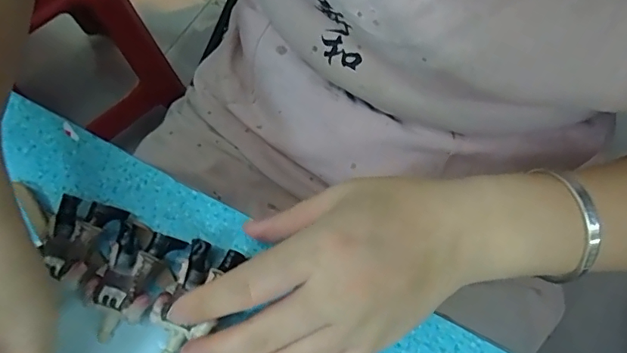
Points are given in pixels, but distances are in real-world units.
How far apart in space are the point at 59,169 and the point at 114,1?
79.5 centimetres

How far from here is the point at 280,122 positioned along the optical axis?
1.328 ft

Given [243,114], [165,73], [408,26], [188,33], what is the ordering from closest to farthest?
[408,26] → [243,114] → [165,73] → [188,33]

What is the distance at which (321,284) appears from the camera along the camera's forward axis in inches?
7.98

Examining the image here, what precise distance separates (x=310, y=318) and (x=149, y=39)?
3.280 ft

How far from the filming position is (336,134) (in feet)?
1.216

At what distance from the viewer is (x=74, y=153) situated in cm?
29.4

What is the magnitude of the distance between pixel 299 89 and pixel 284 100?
0.017 meters

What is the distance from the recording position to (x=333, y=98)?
0.375 metres

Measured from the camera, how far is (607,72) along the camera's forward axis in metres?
0.224

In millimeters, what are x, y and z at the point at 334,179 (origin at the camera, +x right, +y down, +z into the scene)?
(17, 3, 383)

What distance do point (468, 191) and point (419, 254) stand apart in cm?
4.2

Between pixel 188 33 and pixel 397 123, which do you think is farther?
pixel 188 33

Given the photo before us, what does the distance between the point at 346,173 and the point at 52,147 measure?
20.3 cm

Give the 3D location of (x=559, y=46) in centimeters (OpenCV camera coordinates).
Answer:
(11.5, -6.1, 21.8)

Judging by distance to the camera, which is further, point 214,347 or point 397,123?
point 397,123

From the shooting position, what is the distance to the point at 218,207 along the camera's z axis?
0.915 ft

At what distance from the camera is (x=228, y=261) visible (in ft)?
0.811

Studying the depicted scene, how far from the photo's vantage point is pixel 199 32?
1.293m

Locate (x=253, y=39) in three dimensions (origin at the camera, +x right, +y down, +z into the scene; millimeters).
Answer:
(-53, -122, 426)

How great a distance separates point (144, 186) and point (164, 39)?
3.551 ft

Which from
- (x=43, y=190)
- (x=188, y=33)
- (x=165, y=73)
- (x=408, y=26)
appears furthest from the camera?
(x=188, y=33)

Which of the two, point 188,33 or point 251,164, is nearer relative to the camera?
point 251,164
